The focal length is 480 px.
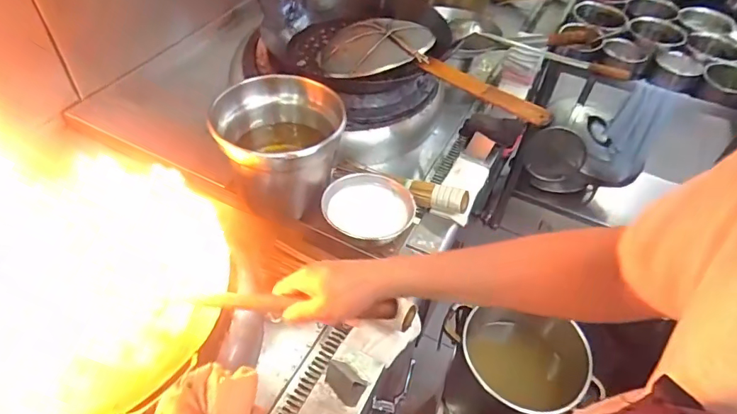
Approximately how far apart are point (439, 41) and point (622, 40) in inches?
23.62

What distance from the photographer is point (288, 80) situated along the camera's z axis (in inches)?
36.64

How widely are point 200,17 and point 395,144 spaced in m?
0.83

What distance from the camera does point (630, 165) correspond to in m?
1.55

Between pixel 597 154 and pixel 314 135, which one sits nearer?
pixel 314 135

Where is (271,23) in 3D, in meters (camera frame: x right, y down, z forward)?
(-0.248, -0.468, 1.219)

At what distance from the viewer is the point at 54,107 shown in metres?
1.15

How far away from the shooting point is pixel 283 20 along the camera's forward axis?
4.061 ft

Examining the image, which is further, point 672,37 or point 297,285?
point 672,37

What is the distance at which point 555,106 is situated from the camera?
1769mm

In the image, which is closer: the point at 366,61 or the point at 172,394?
the point at 172,394

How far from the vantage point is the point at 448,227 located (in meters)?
0.97

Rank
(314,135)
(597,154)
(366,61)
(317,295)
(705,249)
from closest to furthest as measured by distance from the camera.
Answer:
(705,249)
(317,295)
(314,135)
(366,61)
(597,154)

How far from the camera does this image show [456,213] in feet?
3.19

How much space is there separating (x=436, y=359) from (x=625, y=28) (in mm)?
1184

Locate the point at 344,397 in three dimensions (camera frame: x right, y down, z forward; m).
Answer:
(-0.036, 0.285, 0.719)

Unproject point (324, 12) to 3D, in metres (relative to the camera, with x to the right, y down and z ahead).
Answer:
(-0.121, -0.532, 1.312)

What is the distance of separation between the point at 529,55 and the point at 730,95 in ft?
1.83

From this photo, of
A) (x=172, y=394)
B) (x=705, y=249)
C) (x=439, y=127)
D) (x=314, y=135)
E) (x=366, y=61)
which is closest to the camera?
(x=705, y=249)

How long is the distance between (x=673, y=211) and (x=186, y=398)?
41.2 cm

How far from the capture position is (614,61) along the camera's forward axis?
4.433 ft

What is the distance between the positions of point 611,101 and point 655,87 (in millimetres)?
327

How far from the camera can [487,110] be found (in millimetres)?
1152
